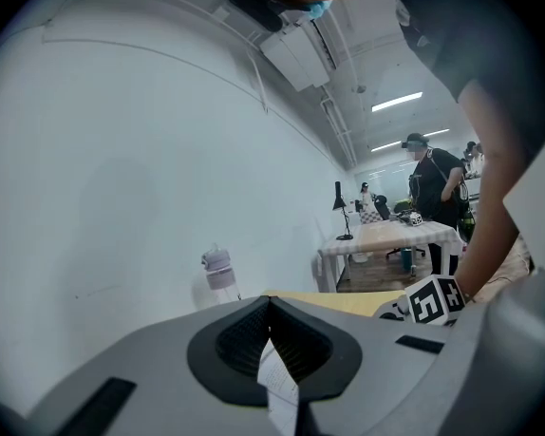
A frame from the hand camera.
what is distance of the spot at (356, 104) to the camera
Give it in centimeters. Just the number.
276.2

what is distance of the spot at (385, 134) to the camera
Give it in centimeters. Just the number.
396.3

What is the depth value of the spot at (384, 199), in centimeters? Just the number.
222.3

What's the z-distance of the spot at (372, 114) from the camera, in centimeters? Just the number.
307.3

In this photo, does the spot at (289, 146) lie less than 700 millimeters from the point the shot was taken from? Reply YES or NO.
NO

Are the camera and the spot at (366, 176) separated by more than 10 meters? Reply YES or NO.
NO

